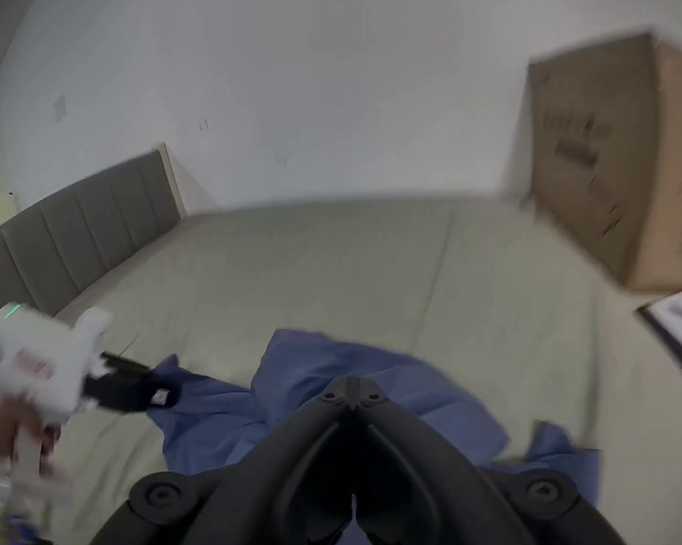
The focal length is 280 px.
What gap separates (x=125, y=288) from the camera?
2.089 feet

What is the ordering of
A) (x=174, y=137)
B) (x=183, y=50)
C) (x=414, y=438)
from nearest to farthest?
(x=414, y=438), (x=183, y=50), (x=174, y=137)

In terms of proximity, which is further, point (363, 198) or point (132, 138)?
point (132, 138)

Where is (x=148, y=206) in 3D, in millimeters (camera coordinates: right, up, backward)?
(-828, 274, -983)

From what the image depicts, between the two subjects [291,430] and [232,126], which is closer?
[291,430]

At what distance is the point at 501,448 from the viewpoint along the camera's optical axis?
0.20m

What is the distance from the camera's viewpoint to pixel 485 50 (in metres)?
0.62

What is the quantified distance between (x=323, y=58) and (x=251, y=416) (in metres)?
1.01

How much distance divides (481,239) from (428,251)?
0.14m

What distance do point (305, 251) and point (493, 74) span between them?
82.4 cm

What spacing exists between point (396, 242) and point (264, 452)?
0.59 metres

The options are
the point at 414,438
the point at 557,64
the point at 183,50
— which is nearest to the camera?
the point at 414,438

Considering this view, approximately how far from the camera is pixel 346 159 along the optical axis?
938mm

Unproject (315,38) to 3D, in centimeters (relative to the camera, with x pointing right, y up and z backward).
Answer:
(-9.5, 79.6, -71.9)

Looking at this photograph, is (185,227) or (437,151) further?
(185,227)

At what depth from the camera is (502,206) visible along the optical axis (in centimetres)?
73.4

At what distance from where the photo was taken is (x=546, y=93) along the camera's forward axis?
1.810 ft

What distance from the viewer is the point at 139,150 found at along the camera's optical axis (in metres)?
1.09

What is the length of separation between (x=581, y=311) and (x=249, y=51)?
1.23m

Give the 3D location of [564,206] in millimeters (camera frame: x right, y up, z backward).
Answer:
(607, 176, -576)

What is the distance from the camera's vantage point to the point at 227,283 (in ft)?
1.87

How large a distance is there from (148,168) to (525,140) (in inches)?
58.71

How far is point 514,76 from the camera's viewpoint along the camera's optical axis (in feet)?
2.07
